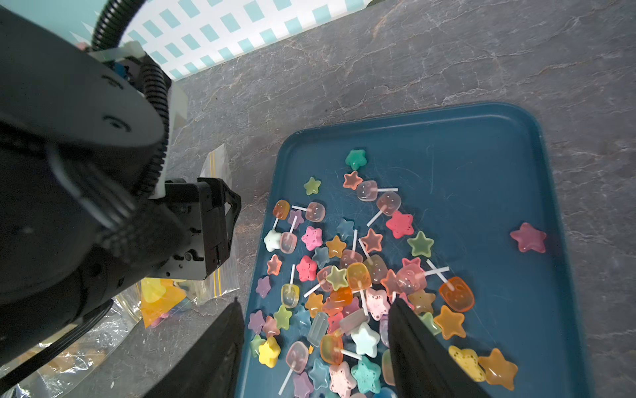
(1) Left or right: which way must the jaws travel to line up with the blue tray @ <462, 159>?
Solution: Right
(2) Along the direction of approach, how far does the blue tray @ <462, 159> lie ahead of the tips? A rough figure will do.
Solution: About 15 centimetres
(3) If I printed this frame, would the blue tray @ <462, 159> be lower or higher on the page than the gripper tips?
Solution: Higher
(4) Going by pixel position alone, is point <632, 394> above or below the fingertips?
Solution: Below
